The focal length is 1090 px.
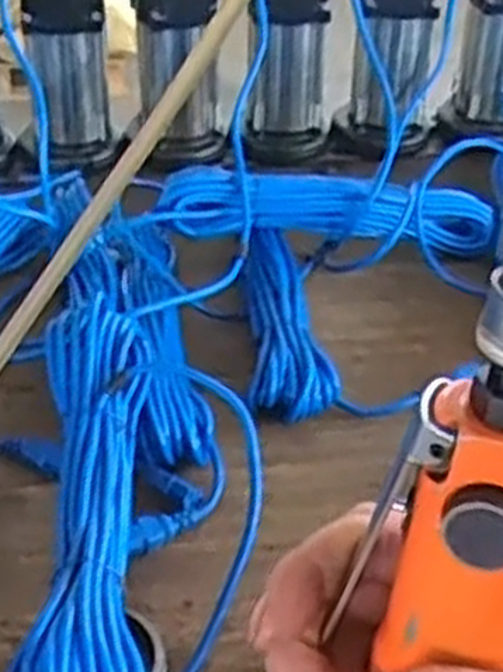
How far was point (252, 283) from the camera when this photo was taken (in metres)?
1.04

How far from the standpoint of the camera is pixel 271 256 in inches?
41.11

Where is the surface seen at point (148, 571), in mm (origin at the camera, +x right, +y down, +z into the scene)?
(-76, 172, 792)

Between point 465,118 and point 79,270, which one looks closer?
point 79,270

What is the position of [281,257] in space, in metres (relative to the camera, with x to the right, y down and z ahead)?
(0.029, -0.075, 1.045)

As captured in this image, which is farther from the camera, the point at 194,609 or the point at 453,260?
the point at 453,260

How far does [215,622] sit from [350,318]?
0.41 m

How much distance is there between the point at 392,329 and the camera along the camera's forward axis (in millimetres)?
1062

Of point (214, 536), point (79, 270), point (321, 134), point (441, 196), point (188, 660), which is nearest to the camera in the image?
point (188, 660)

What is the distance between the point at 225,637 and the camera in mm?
742

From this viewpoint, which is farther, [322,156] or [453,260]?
[322,156]

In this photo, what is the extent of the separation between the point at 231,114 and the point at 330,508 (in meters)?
0.61

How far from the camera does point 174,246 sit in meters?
1.12

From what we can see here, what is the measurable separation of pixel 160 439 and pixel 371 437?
18.4cm

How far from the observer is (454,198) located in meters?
1.15

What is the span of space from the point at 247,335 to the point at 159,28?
40.4 centimetres

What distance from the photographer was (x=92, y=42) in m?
1.23

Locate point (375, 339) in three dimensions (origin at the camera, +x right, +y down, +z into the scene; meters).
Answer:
(0.119, 0.003, 1.038)

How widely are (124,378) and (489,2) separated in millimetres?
729

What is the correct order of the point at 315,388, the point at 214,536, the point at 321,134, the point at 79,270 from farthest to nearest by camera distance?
1. the point at 321,134
2. the point at 79,270
3. the point at 315,388
4. the point at 214,536

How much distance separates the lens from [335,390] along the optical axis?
91.6cm

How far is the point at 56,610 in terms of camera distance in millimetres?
649

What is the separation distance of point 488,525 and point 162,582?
0.58m
